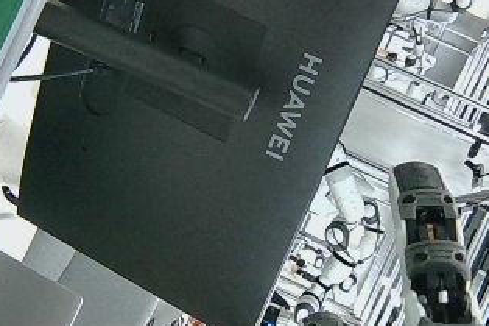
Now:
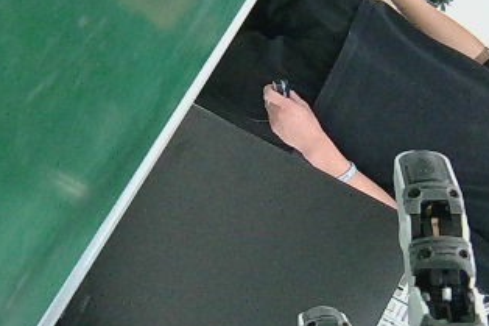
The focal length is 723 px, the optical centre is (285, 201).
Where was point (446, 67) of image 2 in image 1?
out of view
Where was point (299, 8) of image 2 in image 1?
out of view
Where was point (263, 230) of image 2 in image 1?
out of view
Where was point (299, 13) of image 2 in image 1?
out of view
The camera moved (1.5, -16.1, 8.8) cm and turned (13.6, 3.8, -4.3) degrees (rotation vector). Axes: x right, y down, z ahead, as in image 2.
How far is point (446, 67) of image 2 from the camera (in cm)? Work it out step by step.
Match in image 1: out of view, so can't triangulate
Depth by eye: about 131.5 cm
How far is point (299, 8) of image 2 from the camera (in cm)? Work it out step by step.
Match in image 1: out of view, so can't triangulate
Depth by eye: about 134.7 cm
